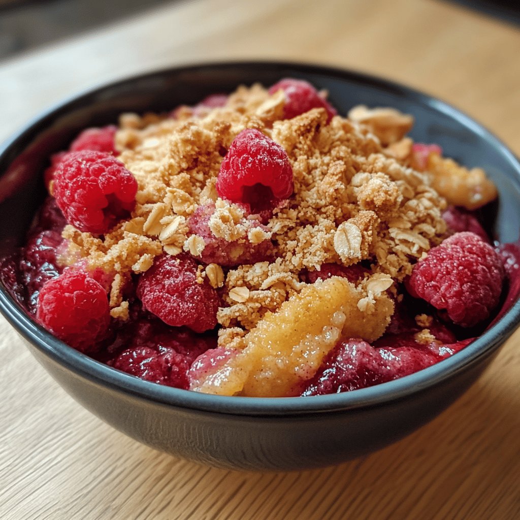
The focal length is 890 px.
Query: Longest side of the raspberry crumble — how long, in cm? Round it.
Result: It's 13 cm long.
